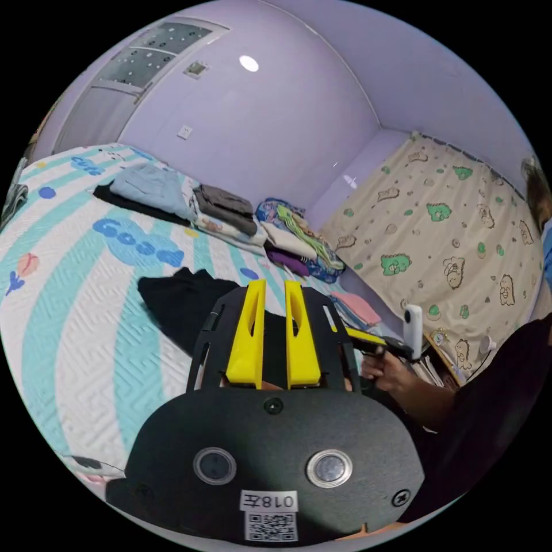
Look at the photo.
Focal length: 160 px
How far from the camera would you say pixel (414, 230) is? 1.19 m
Could you work out the distance between pixel (276, 203) and pixel (190, 147)? 1.21 m
How far away from the viewer does pixel (314, 153) sit? 1.75 m
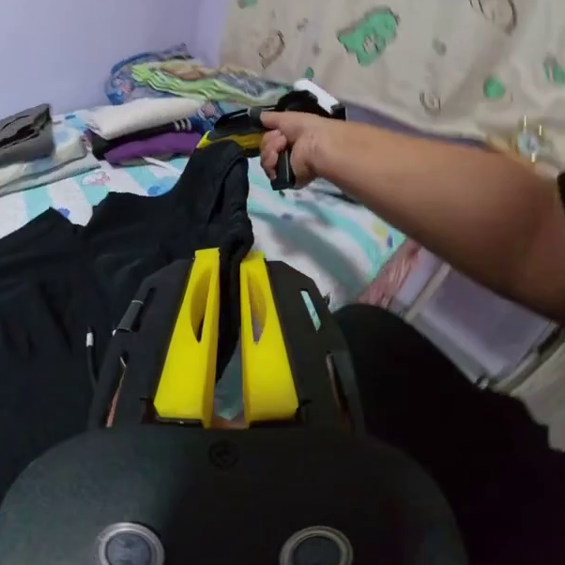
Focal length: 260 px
How far from the camera would you say pixel (252, 59) is? 1.23 m
Could you work out the distance between pixel (350, 44) and pixel (252, 59)? 0.67 m
How far away from the viewer does pixel (61, 97) sit? 1.05 m
